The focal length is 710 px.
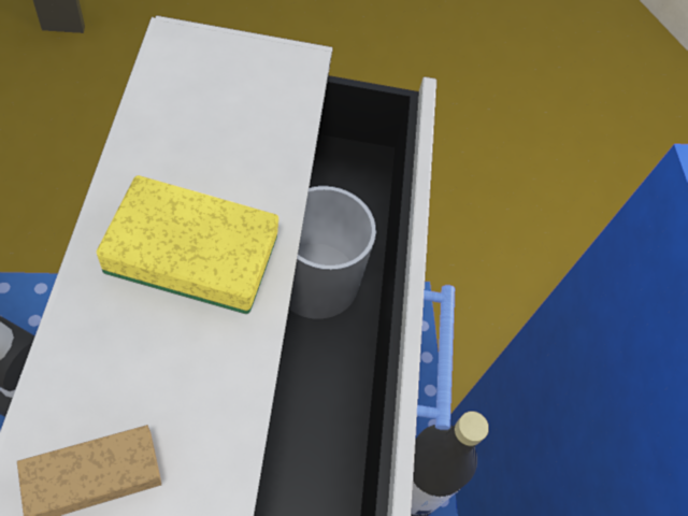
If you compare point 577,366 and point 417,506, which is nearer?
point 417,506

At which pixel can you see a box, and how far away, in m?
(88, 473), 0.419 m

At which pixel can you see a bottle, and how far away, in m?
(444, 461), 0.774 m

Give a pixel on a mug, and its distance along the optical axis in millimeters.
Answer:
(330, 243), 652 millimeters

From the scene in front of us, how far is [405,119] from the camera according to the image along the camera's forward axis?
673mm

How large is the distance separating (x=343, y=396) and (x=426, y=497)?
317 millimetres

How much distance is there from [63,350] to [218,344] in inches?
4.00

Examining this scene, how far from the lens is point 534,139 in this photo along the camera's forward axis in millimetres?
2504

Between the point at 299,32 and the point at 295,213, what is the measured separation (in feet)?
7.255

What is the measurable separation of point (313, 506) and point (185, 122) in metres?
0.322

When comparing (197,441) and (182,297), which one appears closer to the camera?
(197,441)

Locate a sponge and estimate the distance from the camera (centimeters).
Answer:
(189,244), 49.4 centimeters

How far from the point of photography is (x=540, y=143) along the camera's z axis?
2.497 m

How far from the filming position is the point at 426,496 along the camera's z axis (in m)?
0.837

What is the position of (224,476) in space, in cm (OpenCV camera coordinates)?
(-7.5, 13.7, 44.8)

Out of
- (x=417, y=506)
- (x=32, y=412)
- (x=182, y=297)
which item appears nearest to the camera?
(x=32, y=412)

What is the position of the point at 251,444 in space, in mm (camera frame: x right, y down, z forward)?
(-60, 120, 460)

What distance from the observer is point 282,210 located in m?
0.554

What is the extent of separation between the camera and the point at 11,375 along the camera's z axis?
84.3 centimetres

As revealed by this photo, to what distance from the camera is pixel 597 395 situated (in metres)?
1.061

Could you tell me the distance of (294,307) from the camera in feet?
2.021
